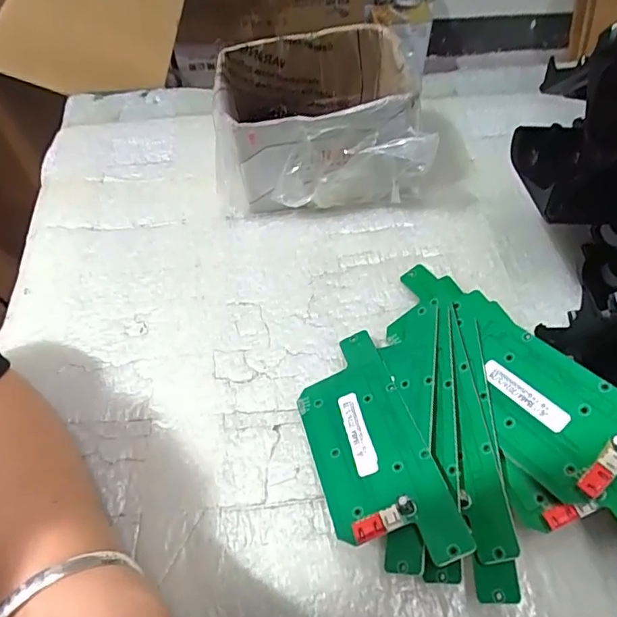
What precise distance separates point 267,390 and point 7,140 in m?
0.65

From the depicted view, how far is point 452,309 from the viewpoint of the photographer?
294 millimetres

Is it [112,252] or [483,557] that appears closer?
[483,557]

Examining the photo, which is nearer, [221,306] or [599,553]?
[599,553]

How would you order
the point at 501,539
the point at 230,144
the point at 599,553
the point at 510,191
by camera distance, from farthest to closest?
the point at 510,191
the point at 230,144
the point at 599,553
the point at 501,539

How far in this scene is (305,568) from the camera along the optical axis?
9.90 inches

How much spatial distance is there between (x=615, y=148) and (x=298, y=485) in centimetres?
26.1

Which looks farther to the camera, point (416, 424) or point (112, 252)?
point (112, 252)

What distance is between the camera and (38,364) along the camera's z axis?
1.017 ft

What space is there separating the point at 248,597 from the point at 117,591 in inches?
3.42

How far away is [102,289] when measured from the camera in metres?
0.34

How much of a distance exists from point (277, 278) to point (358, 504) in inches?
6.33

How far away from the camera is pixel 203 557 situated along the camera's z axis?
0.837 ft

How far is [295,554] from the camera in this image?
0.839 ft

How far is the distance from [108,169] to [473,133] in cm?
28.9

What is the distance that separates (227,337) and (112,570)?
0.16m

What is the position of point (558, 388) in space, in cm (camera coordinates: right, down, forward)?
(11.9, 3.8, 24.8)

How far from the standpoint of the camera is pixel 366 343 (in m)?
0.31

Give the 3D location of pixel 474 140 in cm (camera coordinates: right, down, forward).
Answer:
(13.3, -13.5, 41.6)

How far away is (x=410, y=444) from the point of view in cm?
25.1

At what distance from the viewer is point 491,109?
1.435ft

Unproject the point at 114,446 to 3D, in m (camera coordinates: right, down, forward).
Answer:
(-0.107, 0.076, 0.288)

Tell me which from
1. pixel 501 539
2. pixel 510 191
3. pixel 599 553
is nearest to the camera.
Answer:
pixel 501 539
